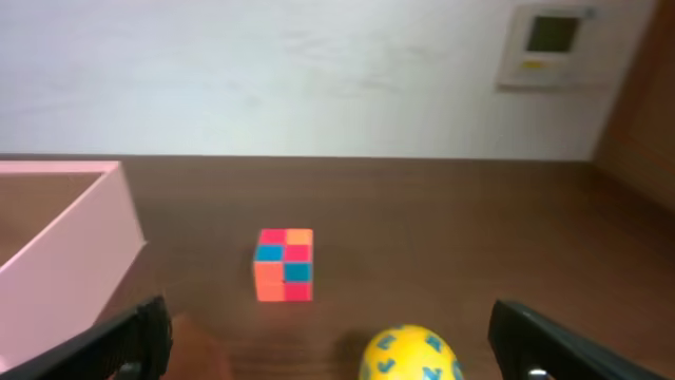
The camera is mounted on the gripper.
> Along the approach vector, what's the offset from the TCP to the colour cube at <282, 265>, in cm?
Close to 17.8 cm.
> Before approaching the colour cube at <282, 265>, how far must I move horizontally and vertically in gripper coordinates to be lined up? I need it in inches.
You'd move 1.9 in to the left and 4.7 in down.
